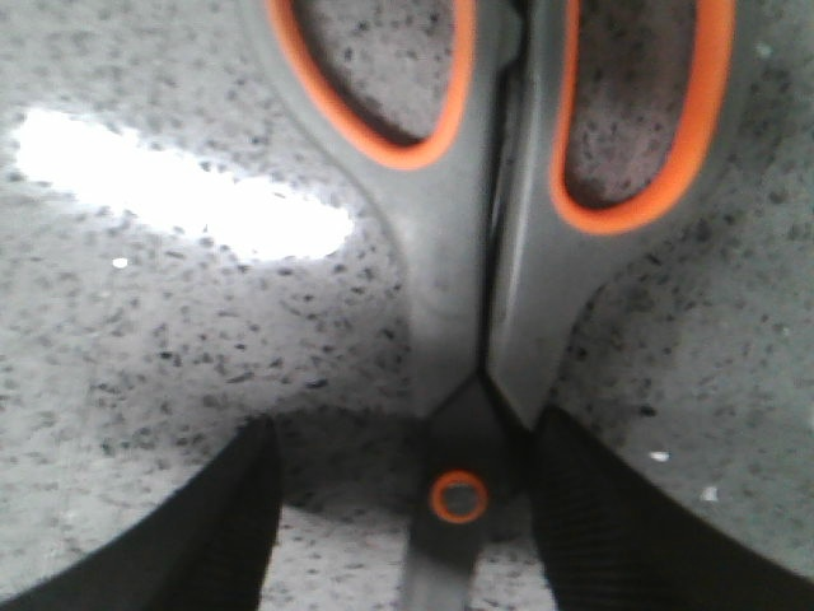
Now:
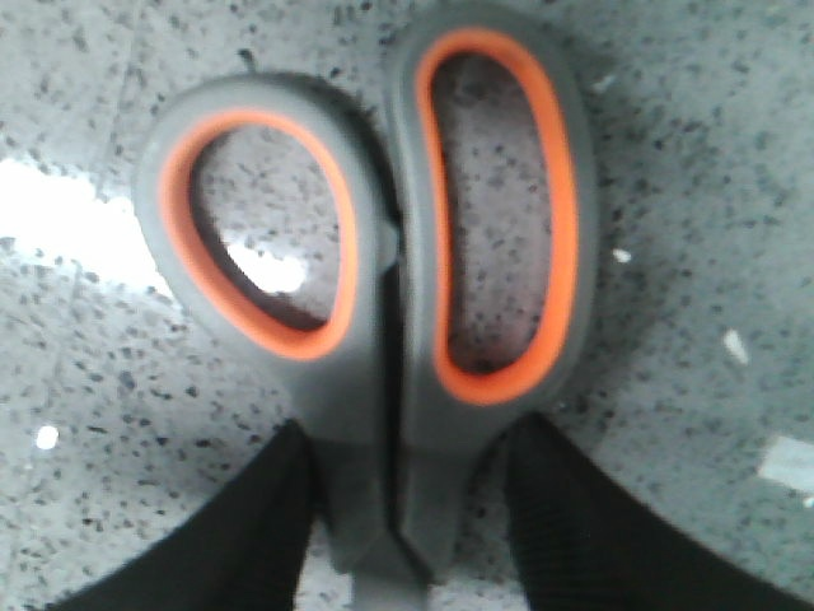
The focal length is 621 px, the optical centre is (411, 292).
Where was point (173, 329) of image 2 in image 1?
[255, 141]
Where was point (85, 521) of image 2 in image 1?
[164, 355]
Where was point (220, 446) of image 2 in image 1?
[304, 275]
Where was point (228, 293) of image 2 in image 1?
[313, 85]
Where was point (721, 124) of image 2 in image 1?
out of view
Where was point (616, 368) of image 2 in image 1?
[746, 189]
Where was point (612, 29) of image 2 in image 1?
out of view
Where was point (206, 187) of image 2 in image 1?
out of view
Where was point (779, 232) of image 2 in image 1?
out of view
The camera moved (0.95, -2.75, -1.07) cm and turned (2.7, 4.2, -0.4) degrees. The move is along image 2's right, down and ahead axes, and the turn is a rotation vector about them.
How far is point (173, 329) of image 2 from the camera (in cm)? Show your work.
Same point in image 1: (255, 141)
Lens distortion: small
Without the rotation = (255, 141) rotated by (-2.7, -4.2, 0.4) degrees = (208, 168)
Shift in y = 168 - 329 = -161 px
Pixels from centre = 168 - 292 = -124 px
Depth = (focal length × move down - pixels from centre × move ahead) / shift = (621 × (-2.75) - (-124) × (-1.07)) / (-161) = (-1707.75 - 132.68) / (-161) = -1840.43 / (-161) = 11.4 cm
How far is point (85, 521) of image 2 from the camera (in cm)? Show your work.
Same point in image 1: (164, 355)
Lens distortion: small
Without the rotation = (164, 355) rotated by (-2.7, -4.2, 0.4) degrees = (107, 385)
Shift in y = 385 - 521 = -136 px
Pixels from centre = 385 - 292 = 93 px
Depth = (focal length × move down - pixels from centre × move ahead) / shift = (621 × (-2.75) - 93 × (-1.07)) / (-136) = (-1707.75 - (-99.51)) / (-136) = -1608.24 / (-136) = 11.8 cm
